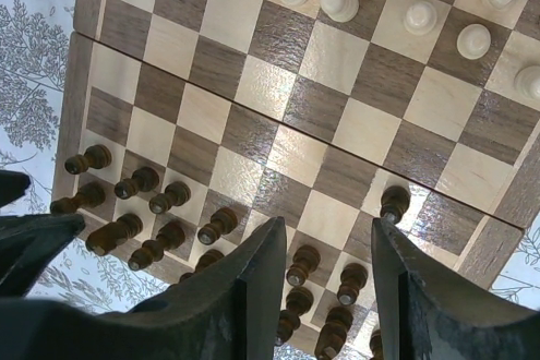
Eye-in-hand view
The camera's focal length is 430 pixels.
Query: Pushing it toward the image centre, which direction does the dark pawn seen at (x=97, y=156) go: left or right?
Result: right
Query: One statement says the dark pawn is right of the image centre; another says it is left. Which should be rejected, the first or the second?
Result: the first
